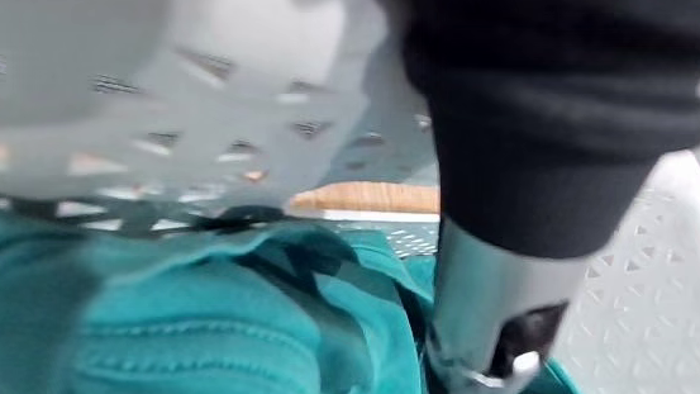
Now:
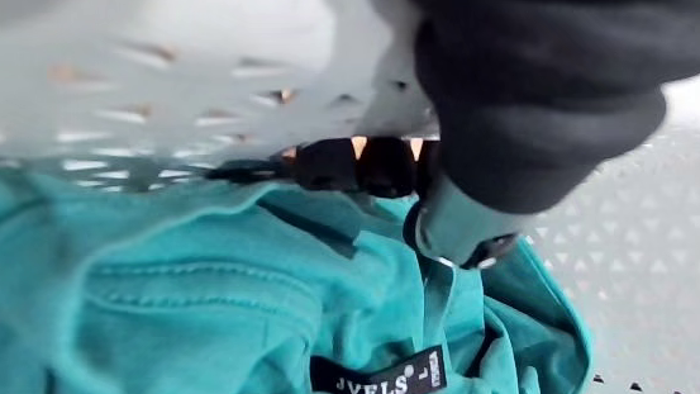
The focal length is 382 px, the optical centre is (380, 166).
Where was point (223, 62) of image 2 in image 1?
moved
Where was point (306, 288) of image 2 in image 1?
moved
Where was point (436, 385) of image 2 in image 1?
out of view
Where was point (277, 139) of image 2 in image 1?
moved
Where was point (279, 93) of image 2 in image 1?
moved
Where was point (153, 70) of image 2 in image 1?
moved
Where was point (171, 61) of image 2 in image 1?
moved
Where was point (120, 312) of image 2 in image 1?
moved
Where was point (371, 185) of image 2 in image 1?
moved
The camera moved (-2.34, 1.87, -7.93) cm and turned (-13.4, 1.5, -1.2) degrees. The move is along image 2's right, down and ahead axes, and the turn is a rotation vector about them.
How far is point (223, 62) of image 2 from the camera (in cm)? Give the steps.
In image 1: it moved, so can't triangulate
Estimated depth ≈ 6.5 cm
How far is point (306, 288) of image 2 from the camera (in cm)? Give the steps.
In image 1: it moved, so can't triangulate
Estimated depth ≈ 11.7 cm
